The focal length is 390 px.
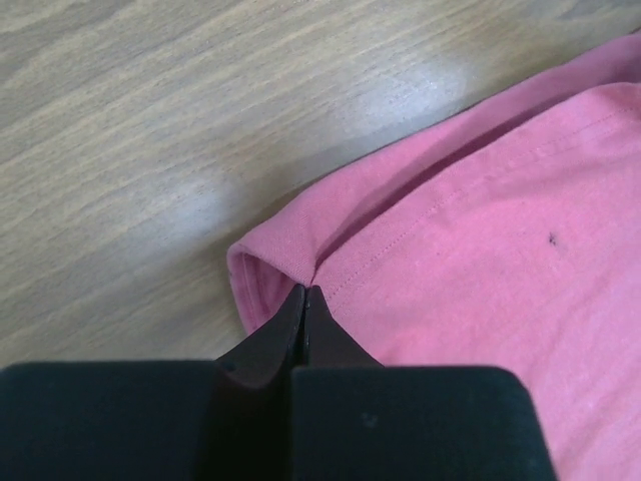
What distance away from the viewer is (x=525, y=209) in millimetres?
203

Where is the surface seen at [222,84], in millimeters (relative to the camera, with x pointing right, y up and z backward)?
(-44, 71, -172)

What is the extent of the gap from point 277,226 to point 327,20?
0.097 metres

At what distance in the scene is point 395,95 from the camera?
0.188 metres

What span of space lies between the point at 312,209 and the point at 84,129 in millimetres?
103

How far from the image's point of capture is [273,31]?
0.173 meters

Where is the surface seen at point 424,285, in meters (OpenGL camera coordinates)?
(0.051, -0.020, -0.197)

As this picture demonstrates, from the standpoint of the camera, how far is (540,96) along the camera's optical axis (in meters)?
0.196

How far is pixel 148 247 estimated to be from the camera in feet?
0.578

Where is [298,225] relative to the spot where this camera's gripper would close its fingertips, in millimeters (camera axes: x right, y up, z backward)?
(-5, 25, -25)

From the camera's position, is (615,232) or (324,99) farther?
(615,232)

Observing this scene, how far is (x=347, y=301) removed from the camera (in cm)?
18.8

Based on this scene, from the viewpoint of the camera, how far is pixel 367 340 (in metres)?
0.195

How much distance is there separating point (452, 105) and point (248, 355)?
0.166 metres

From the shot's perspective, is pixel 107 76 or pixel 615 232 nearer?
pixel 107 76

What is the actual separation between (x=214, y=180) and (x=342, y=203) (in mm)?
59

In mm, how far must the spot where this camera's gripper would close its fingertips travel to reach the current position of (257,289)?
43

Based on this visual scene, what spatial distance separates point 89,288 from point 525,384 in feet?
0.763

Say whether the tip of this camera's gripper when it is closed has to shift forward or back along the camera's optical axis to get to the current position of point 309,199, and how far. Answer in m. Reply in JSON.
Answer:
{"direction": "forward", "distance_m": 0.028}

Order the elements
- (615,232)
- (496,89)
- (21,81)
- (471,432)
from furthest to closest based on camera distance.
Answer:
(615,232), (496,89), (21,81), (471,432)

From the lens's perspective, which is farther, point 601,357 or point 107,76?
point 601,357

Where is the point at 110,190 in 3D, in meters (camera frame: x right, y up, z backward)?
(-0.093, 0.024, -0.170)

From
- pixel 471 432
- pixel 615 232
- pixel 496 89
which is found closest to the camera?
pixel 471 432

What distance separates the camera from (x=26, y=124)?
16.0 cm

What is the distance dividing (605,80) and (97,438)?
0.256 metres

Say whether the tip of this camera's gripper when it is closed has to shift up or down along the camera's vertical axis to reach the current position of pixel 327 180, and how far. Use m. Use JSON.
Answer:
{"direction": "up", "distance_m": 0.046}

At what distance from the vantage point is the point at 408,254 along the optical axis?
19.2cm
